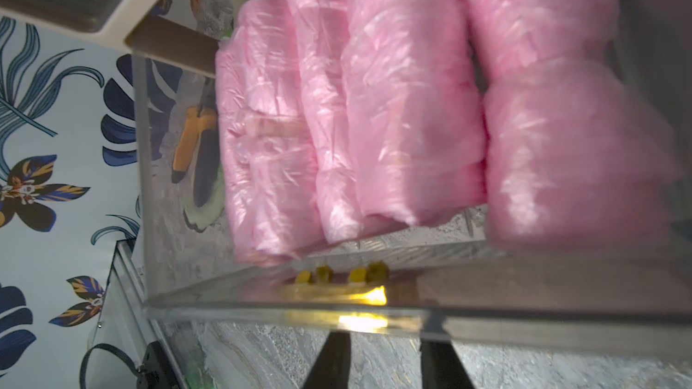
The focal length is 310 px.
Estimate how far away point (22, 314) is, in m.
0.456
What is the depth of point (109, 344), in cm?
49.6
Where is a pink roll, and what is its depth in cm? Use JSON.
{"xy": [413, 96], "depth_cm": 8.1}
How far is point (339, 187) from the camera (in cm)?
10.2
